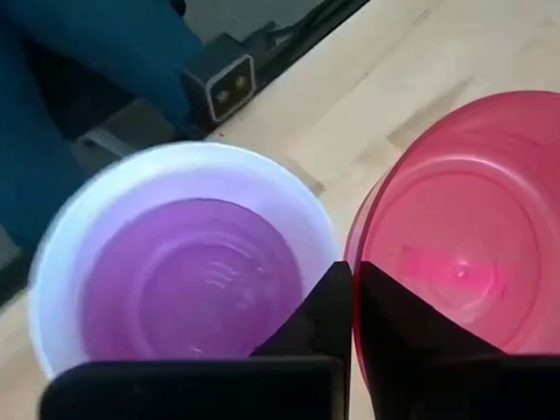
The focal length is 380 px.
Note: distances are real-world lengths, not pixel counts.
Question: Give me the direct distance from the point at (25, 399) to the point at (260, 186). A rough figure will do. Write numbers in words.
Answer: nineteen centimetres

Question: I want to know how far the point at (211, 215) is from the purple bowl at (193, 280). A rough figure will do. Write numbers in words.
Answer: five centimetres

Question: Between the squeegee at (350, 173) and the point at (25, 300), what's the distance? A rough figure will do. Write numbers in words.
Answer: not in view

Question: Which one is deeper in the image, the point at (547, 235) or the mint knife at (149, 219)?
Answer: not in this picture

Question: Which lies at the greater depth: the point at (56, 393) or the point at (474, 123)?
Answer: the point at (474, 123)

